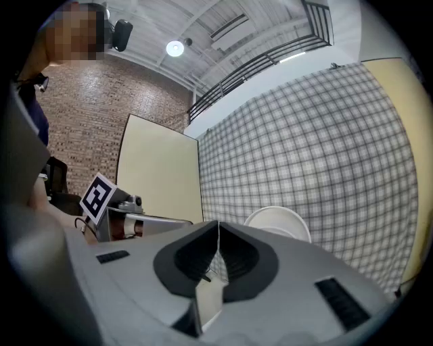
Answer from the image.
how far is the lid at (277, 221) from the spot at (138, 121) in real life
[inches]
Roughly 51.4 in.
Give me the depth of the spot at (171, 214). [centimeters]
Roughly 91.3 cm.
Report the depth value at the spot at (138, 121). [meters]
Roughly 0.786 m.
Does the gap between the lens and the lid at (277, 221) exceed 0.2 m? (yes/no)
Yes.
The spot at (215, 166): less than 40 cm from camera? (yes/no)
No.
